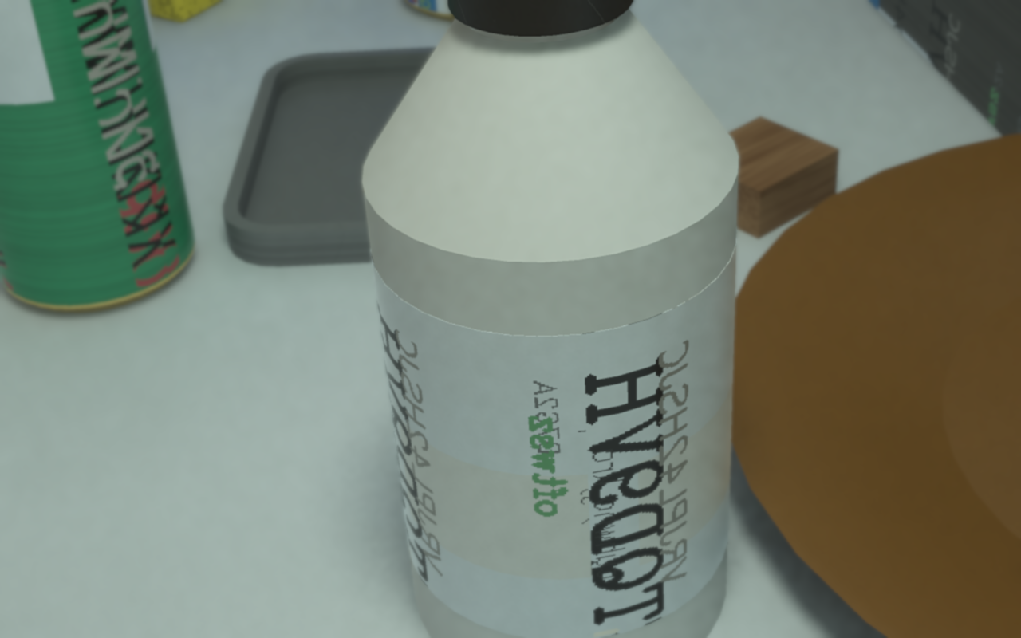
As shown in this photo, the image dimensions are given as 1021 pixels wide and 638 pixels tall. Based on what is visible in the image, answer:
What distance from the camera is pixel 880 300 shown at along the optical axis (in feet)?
1.231

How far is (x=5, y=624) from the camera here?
1.039 feet

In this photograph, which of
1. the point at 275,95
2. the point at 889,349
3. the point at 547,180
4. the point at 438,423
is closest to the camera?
the point at 547,180

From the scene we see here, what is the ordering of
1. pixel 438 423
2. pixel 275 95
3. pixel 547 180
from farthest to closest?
pixel 275 95, pixel 438 423, pixel 547 180

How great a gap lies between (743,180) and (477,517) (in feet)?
0.579

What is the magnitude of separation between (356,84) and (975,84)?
195 millimetres

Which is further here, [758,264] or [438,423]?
[758,264]

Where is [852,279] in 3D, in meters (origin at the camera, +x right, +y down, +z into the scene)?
(0.084, -0.010, 0.379)

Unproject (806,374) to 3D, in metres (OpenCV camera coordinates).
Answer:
(0.067, 0.012, 0.348)

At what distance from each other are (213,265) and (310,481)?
3.95 inches

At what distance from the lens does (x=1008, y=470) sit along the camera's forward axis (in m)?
0.332

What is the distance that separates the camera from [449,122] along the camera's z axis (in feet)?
0.798

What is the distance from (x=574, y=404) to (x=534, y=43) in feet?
0.193

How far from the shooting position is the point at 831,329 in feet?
1.193

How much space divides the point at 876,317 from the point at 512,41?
0.537 ft

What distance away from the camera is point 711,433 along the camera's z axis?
0.274 metres

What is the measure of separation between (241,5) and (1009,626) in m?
0.389

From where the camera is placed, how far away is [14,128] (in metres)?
0.376

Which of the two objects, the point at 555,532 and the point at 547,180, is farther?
the point at 555,532

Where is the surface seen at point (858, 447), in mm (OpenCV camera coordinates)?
(74, 27, 330)

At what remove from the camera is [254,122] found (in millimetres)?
472

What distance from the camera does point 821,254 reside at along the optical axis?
0.385 m
